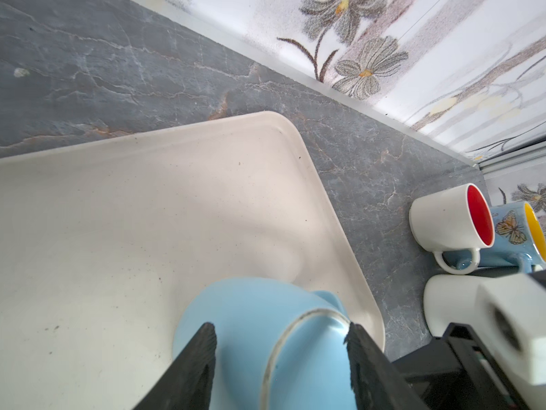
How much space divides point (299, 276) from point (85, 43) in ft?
0.808

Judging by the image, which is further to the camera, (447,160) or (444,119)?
(447,160)

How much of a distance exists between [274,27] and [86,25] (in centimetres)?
18.9

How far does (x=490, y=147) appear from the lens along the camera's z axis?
1.955 ft

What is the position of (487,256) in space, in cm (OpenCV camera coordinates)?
(32.0, 7.2, 32.6)

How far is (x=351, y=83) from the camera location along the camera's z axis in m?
0.363

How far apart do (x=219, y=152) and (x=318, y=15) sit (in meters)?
0.204

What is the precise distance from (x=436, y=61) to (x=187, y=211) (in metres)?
0.409

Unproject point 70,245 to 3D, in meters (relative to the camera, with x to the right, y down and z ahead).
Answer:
(-0.121, 0.023, 0.144)

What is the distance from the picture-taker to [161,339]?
155 mm

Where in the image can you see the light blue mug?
(251, 309)

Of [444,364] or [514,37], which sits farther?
[514,37]

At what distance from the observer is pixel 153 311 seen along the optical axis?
0.157 m

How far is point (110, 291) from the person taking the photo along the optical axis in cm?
14.8

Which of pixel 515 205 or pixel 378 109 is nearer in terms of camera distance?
pixel 515 205

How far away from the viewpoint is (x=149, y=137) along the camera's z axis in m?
0.173

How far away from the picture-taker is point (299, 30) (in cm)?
28.3

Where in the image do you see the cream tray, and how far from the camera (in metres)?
[91,230], 0.151 metres

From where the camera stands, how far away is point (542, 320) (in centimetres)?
8.6
